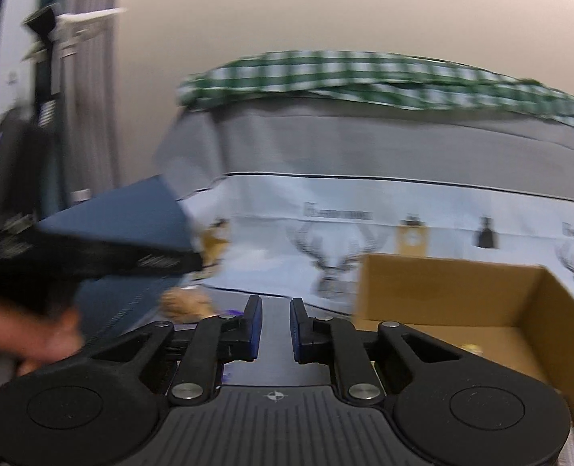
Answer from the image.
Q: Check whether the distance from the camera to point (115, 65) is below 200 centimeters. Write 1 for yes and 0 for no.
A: 1
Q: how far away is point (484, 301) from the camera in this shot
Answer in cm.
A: about 34.3 centimeters
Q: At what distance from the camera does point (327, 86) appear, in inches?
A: about 21.7 inches
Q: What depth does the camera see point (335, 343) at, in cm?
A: about 8.1 centimeters
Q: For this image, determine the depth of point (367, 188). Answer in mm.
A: about 584 millimeters
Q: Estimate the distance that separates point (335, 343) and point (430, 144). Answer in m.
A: about 0.581 meters
